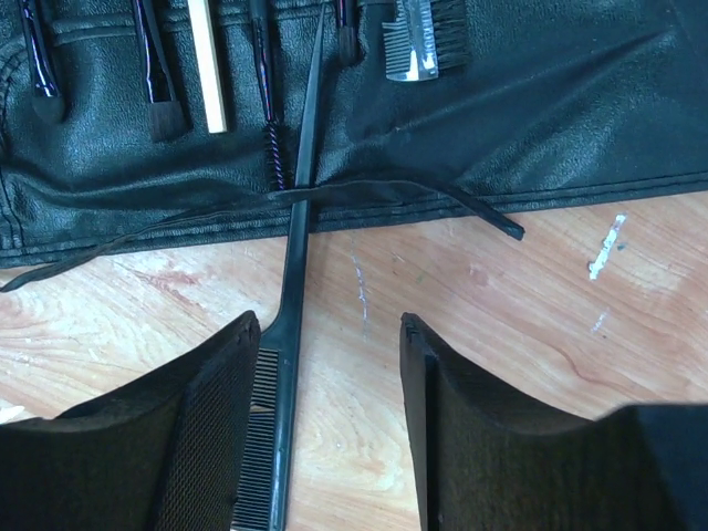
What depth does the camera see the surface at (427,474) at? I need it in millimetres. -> 97 millimetres
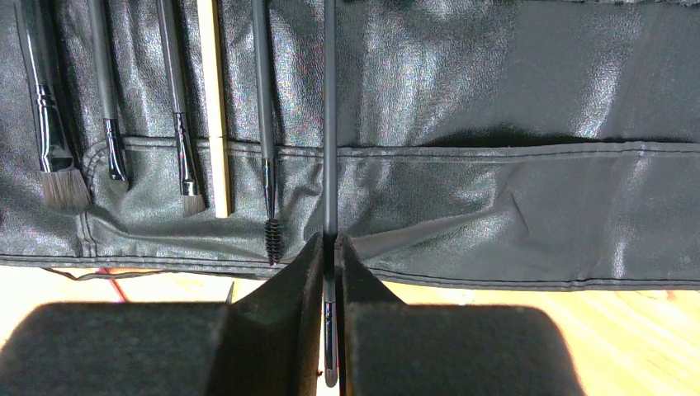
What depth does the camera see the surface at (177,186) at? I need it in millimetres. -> 178 millimetres
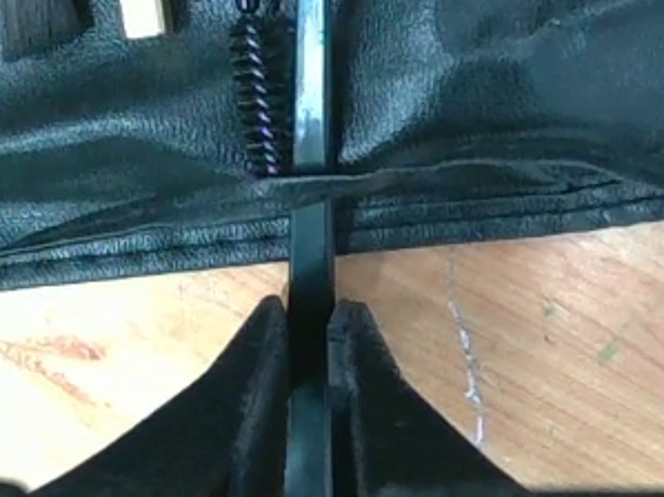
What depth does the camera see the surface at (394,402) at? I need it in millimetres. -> 100 millimetres
